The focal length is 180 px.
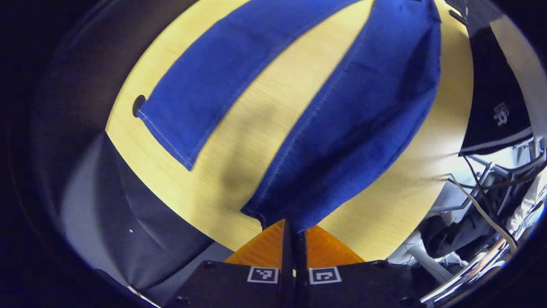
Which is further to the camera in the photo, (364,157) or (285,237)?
(364,157)

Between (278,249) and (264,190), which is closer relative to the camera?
(278,249)

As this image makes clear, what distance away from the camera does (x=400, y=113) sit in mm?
213

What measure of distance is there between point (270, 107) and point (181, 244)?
0.560 meters

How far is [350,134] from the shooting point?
0.240 meters

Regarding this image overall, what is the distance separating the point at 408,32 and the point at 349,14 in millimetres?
136

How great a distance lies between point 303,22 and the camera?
0.821ft

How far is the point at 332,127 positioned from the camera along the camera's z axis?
24.9 cm

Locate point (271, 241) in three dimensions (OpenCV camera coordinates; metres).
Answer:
(-0.003, 0.068, 0.107)

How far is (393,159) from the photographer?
0.723 feet

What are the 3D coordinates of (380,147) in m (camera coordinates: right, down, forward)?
(0.151, -0.008, 0.218)

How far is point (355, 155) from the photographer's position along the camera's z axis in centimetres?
22.8

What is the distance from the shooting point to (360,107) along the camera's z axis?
23.8 cm

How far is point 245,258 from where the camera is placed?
3.35 inches

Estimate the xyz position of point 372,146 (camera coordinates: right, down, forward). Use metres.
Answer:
(0.140, -0.010, 0.222)

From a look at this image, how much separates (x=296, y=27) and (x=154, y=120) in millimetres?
362

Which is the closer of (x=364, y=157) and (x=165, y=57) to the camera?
(x=364, y=157)

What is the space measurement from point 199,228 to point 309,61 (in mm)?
410

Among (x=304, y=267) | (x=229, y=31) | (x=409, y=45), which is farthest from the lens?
(x=229, y=31)

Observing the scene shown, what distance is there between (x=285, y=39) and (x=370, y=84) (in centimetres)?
17.8

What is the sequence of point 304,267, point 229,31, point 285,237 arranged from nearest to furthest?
point 304,267 < point 285,237 < point 229,31

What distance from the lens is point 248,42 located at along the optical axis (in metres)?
0.272

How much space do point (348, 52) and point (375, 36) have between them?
0.084 metres
